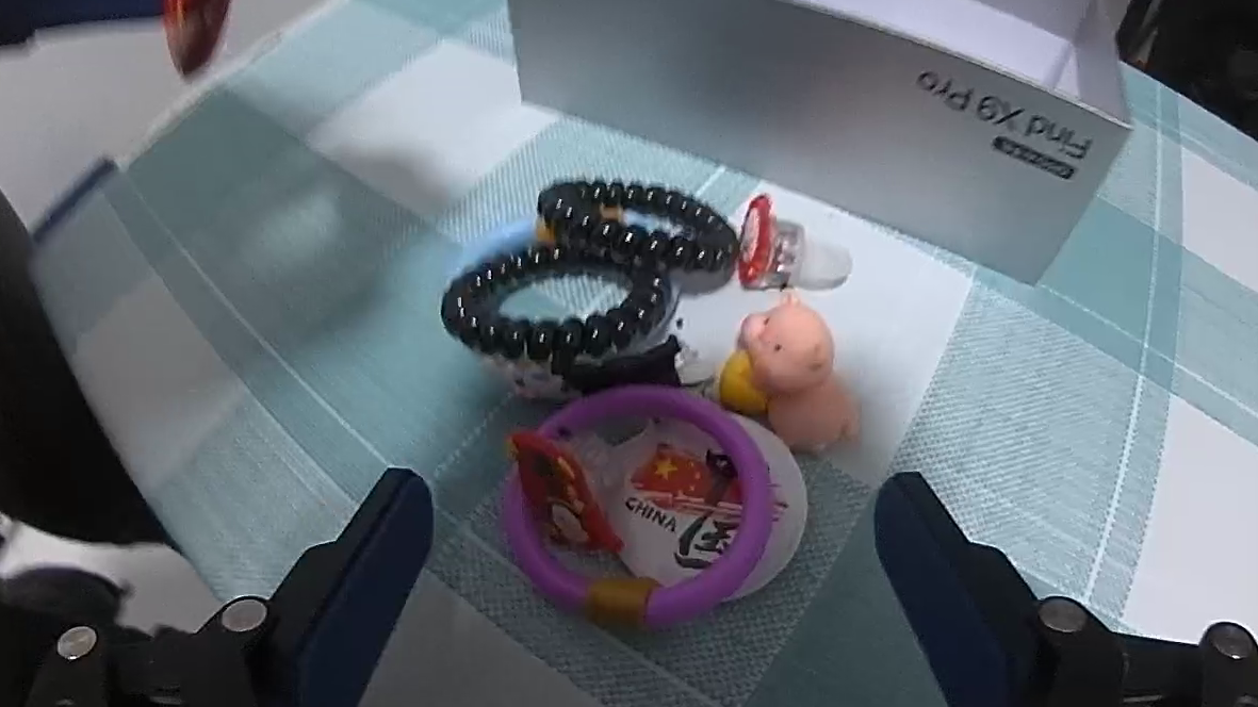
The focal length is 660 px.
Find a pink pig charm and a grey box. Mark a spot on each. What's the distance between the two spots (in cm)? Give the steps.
Pink pig charm: pixel (790, 346), depth: about 14.2 cm
Grey box: pixel (892, 67), depth: about 15.1 cm
Gap in the image plane: about 7.5 cm
Depth gap = 15.1 - 14.2 = 0.9 cm
Straight-line distance = sqrt(gap in the image plane^2 + depth gap^2) = sqrt(7.5^2 + 0.9^2) = 7.6 cm
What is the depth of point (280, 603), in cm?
6.8
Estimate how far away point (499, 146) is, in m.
0.209
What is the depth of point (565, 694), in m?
0.115
